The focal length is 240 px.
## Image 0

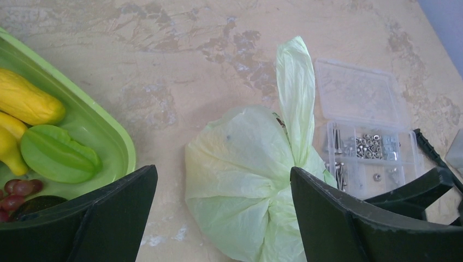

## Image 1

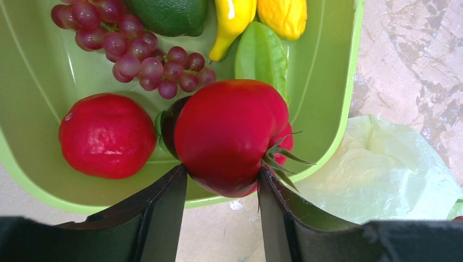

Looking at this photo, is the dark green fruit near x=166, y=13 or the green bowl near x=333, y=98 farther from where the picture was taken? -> green bowl
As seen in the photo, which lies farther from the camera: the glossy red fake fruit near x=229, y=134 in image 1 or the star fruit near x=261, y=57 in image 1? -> star fruit
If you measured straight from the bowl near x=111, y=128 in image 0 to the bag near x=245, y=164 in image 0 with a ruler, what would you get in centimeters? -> 16.7
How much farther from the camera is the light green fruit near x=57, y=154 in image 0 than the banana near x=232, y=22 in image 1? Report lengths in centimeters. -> 8.2
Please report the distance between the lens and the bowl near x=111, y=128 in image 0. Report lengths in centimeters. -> 28.2
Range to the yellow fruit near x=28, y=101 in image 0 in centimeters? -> 28.1
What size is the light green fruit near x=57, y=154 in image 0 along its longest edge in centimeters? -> 9.4
